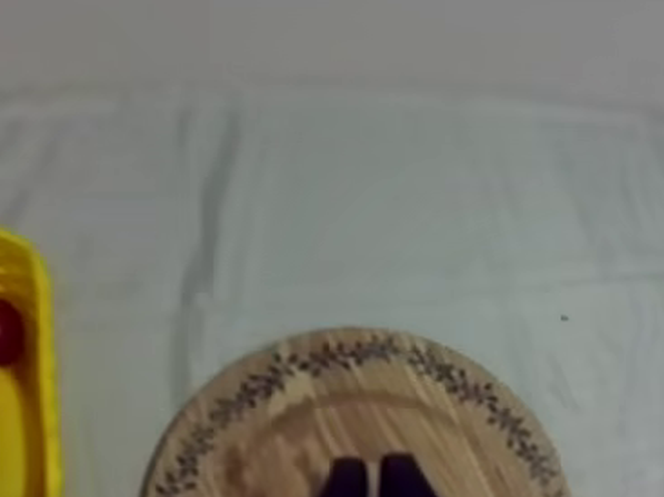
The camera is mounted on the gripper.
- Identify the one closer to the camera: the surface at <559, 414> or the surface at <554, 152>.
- Of the surface at <554, 152> and the surface at <559, 414>, the one nearer the lens is the surface at <559, 414>.
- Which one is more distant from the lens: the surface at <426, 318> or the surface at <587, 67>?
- Between the surface at <426, 318> and the surface at <587, 67>, the one lying at greater depth is the surface at <587, 67>.
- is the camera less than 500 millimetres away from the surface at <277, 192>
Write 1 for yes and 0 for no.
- 0
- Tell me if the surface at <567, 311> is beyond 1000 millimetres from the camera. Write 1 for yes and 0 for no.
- 0
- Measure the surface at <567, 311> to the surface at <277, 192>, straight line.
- distance from the surface at <567, 311> to the surface at <277, 192> is roughly 288 millimetres
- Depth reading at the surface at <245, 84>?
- The estimated depth of the surface at <245, 84> from the camera is 666 millimetres.
